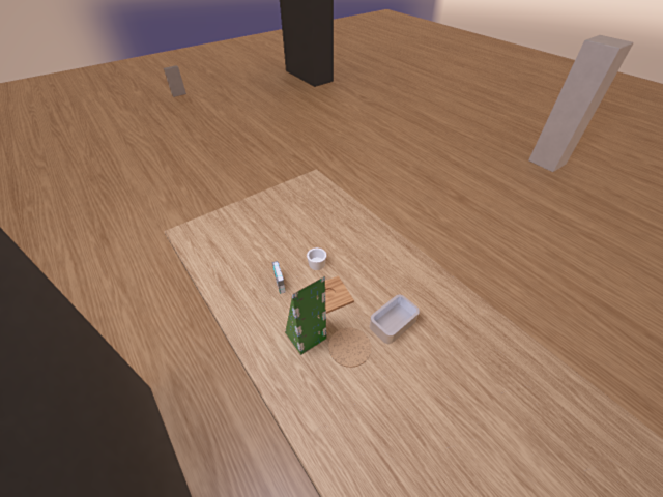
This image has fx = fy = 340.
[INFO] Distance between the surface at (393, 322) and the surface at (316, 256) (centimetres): 25.5 cm
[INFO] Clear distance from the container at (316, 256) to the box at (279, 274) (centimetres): 7.2 cm
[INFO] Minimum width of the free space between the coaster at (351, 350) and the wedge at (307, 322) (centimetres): 0.8 cm
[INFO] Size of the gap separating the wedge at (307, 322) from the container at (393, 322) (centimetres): 9.5 cm
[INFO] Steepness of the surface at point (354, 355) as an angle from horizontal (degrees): 0 degrees
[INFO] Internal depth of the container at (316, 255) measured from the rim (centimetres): 2.8 cm
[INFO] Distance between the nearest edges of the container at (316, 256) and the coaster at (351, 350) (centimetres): 17.3 cm
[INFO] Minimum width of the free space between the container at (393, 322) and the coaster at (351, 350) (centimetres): 1.7 cm
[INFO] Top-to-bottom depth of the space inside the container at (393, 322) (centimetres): 2.9 cm
